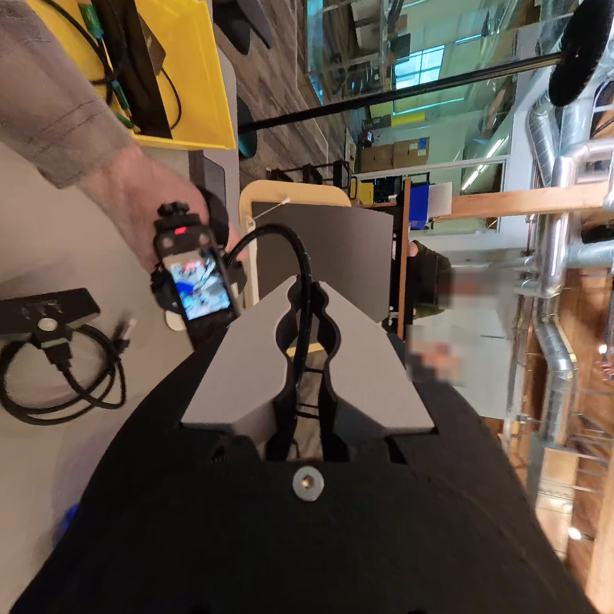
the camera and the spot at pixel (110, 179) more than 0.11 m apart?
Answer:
Yep.
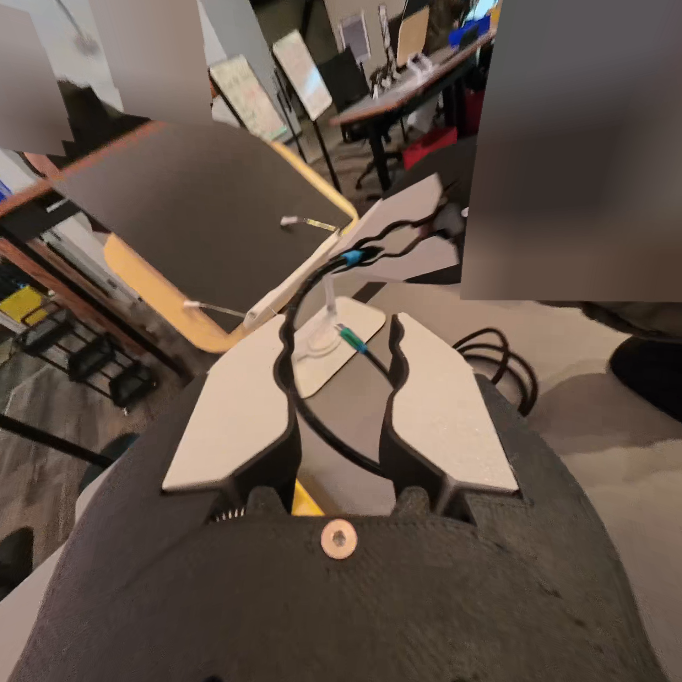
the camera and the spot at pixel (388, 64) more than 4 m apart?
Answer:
Nope.
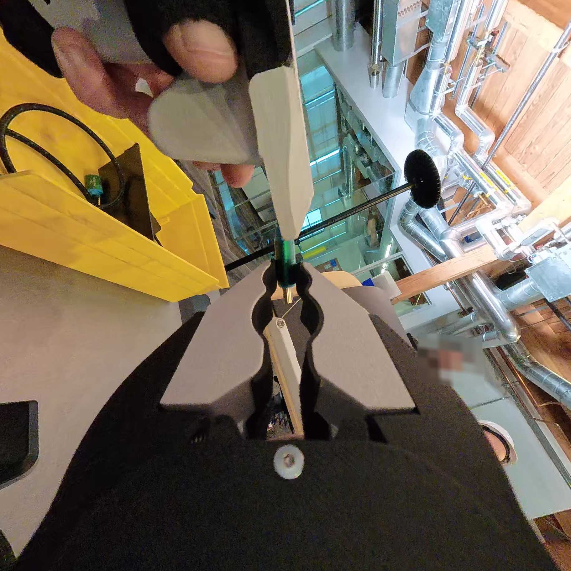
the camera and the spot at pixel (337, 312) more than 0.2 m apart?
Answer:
Nope.
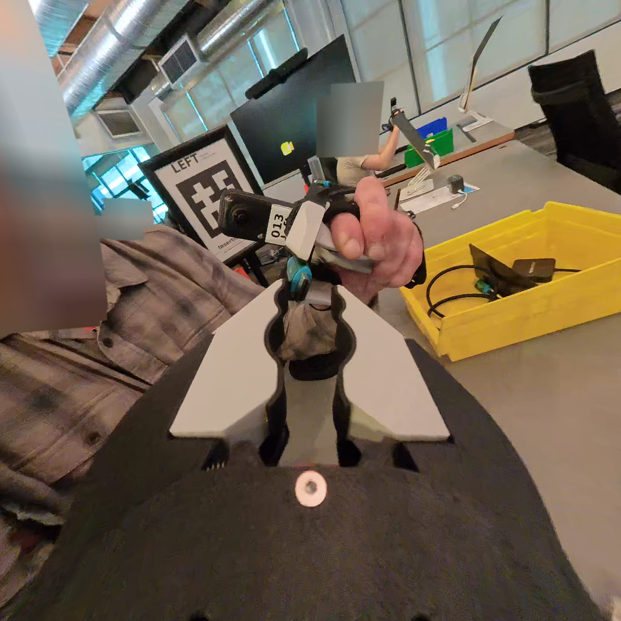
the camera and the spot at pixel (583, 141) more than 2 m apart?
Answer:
Nope.
